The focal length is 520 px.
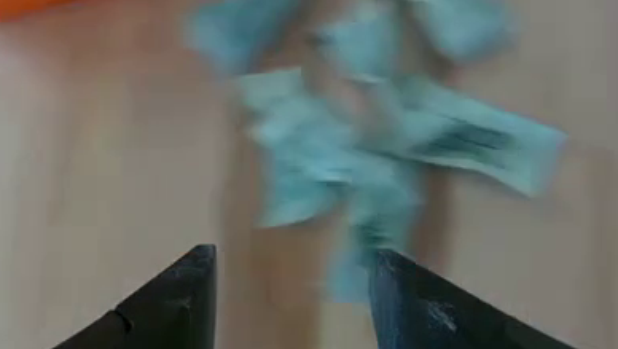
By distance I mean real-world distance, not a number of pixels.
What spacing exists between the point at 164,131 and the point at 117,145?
0.066 feet

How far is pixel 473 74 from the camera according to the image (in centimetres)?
20.4

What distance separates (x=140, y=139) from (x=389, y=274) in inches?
5.34

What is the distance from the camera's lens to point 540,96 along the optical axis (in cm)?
20.2

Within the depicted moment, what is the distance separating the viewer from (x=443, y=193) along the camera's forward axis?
0.196 metres

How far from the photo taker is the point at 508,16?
0.678 feet

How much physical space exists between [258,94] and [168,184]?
0.162 ft

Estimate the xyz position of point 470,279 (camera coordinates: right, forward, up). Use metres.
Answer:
(0.057, 0.191, -0.038)

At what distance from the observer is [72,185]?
0.646 ft

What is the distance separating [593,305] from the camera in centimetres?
19.0

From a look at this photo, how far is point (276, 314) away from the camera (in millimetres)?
189

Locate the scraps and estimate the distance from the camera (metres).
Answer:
[378, 166], 0.186 metres

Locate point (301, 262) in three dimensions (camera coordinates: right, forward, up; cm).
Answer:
(-0.3, 19.2, -3.3)

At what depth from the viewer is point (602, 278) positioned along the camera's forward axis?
0.192 metres

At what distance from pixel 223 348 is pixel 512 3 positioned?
17.1cm
